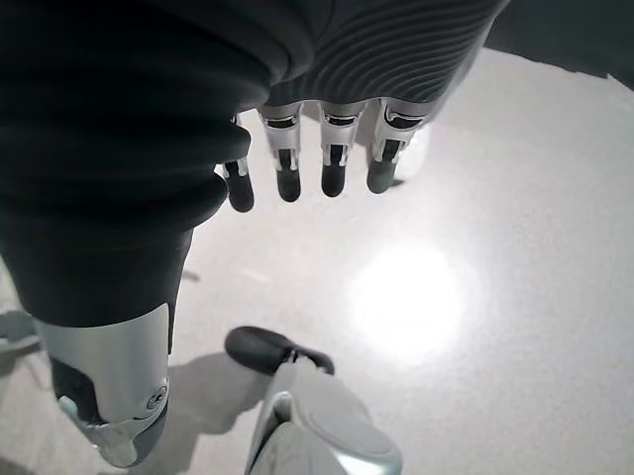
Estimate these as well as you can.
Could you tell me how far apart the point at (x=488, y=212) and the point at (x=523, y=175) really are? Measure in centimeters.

10.3 cm

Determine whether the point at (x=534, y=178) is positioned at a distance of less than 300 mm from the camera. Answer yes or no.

no

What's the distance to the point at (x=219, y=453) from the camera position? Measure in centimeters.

49.4 cm

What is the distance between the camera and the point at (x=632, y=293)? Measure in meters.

0.546 m

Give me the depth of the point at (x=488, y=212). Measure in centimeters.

56.0 cm

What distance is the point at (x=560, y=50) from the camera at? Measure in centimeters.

61.6 cm

